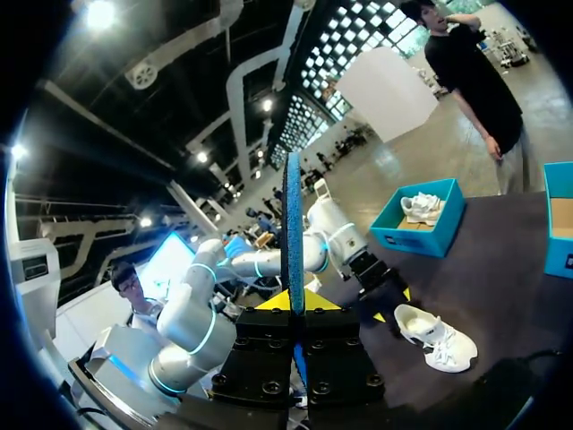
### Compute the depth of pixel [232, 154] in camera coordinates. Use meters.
7.717 m

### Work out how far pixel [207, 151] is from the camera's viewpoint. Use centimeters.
654.6 cm

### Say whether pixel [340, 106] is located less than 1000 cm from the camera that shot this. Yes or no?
Yes

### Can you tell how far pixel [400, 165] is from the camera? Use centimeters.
354.4 cm

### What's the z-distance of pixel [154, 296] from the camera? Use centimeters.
157.6 cm

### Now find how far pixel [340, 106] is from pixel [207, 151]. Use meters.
5.570 m

